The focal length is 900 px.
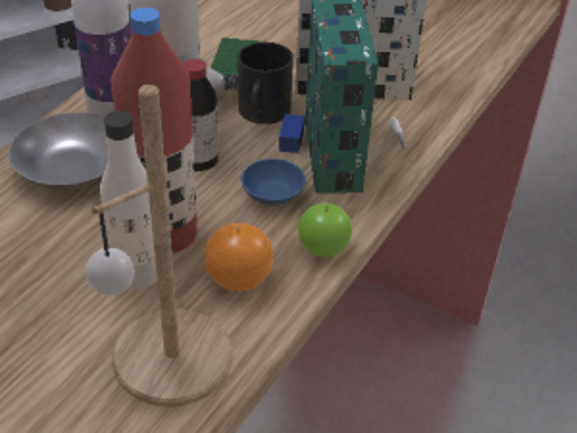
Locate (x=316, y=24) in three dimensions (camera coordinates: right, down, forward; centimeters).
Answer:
(3.5, -24.6, 116.6)

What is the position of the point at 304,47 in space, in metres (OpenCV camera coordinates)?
(0.023, -0.249, 1.341)

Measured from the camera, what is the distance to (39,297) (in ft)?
3.492

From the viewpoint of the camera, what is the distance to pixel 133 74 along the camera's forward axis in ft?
3.171

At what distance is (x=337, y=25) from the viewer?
1156mm

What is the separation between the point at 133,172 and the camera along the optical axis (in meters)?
0.978

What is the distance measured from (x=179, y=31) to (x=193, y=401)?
0.484 m

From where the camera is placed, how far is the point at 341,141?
1167 mm

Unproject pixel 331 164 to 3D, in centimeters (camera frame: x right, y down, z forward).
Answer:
(5.7, -6.8, 119.1)

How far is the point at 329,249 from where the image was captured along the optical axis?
43.28 inches

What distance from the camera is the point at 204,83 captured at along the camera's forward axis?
46.38 inches

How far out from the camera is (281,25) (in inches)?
61.01

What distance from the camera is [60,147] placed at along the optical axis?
1.274 m

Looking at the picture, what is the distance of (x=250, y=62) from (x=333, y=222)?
1.197ft
